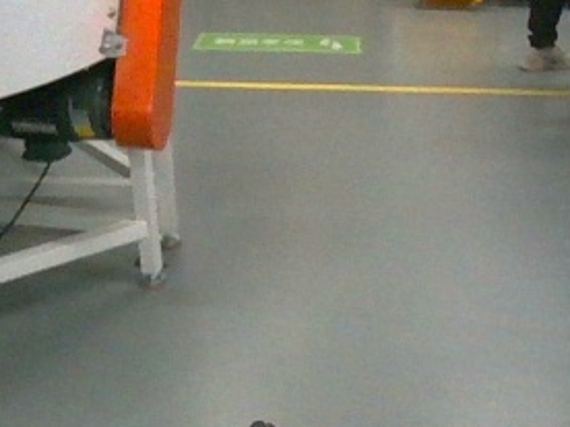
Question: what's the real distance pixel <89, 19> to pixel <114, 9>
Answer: 0.3 feet

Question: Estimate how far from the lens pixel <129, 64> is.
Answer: 5.5 feet

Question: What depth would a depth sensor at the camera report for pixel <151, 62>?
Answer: 5.5 feet

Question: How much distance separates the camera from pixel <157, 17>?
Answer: 5.5 feet

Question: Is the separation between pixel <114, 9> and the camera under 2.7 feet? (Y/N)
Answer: N

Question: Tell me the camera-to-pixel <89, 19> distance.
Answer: 5.3 feet

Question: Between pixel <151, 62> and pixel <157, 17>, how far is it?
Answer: 0.3 feet

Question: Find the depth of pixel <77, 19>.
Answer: 5.1 feet

